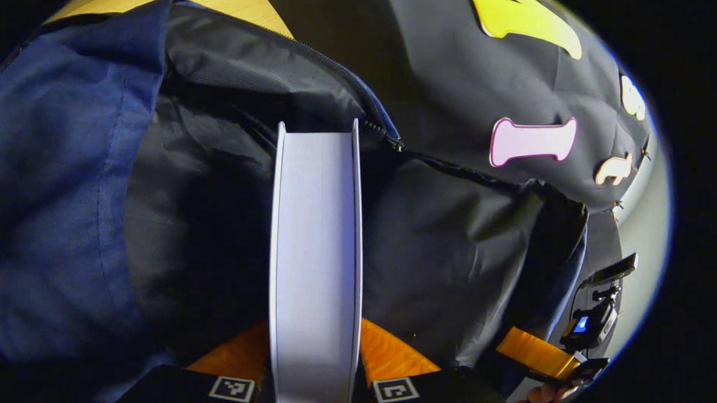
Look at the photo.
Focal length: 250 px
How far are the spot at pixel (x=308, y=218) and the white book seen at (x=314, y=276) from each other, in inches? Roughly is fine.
about 1 in
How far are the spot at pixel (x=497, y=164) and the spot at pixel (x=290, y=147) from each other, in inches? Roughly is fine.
about 24 in
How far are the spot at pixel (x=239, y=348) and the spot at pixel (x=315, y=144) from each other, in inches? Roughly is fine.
about 5 in
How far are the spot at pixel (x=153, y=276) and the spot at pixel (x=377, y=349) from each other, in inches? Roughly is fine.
about 5 in
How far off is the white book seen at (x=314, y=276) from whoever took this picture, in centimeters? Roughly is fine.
about 10 cm
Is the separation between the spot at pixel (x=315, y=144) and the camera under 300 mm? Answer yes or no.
yes
